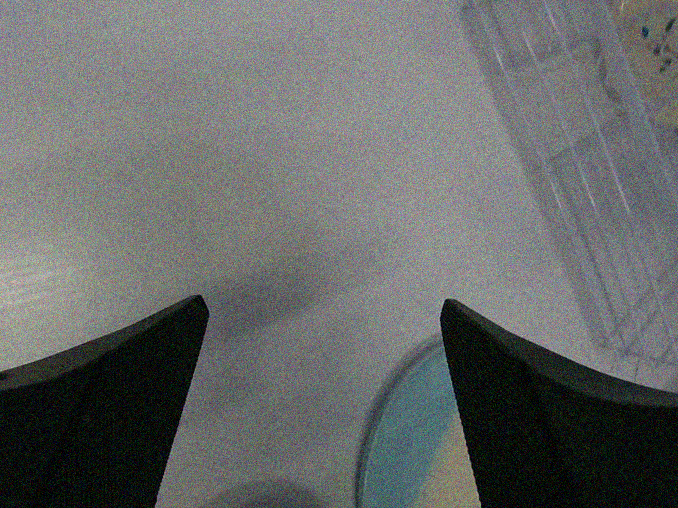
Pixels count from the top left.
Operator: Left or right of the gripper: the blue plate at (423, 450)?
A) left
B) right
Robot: B
